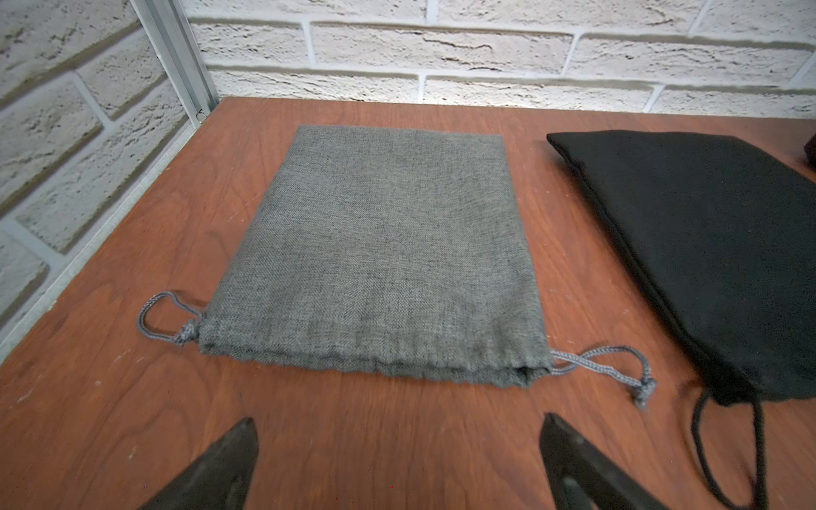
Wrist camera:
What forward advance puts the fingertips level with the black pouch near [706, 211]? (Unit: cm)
approximately 14.4cm
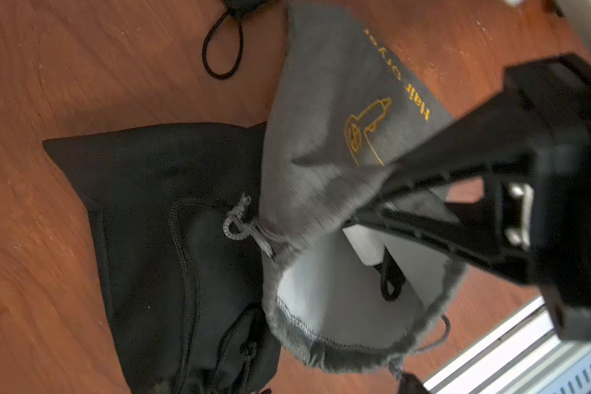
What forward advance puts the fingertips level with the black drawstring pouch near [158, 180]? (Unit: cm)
approximately 17.7cm
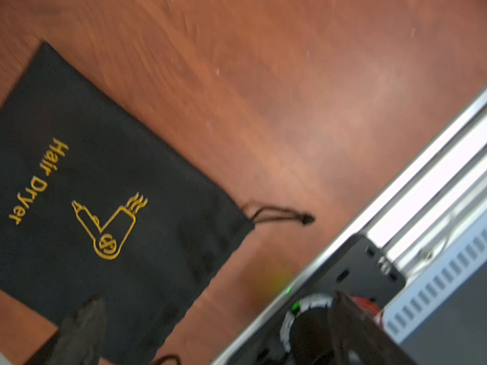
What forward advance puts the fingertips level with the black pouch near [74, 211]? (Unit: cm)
approximately 14.7cm
